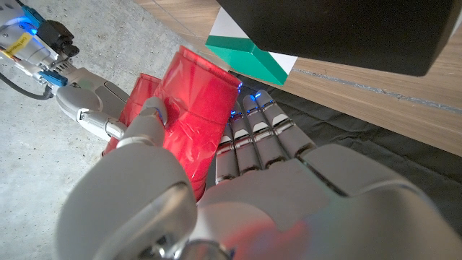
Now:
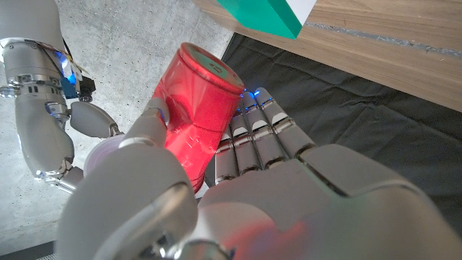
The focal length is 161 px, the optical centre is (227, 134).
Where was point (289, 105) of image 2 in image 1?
hidden
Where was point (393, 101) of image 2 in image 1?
[378, 137]
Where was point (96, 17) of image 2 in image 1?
[100, 57]
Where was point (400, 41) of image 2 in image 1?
[374, 89]
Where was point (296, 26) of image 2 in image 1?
[282, 75]
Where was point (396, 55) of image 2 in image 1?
[374, 99]
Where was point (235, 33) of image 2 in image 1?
[230, 71]
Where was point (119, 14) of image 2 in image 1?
[122, 54]
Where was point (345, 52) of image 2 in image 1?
[329, 93]
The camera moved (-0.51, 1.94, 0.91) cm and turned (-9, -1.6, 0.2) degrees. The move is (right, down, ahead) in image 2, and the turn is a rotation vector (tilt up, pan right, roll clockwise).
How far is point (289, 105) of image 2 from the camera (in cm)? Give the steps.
Same point in image 1: hidden, so can't triangulate
Depth ~ 71.1 cm
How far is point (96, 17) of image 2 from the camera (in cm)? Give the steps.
Same point in image 1: (100, 57)
Lens distortion: small, but non-square pixels can throw off triangulation
Depth ~ 65.1 cm
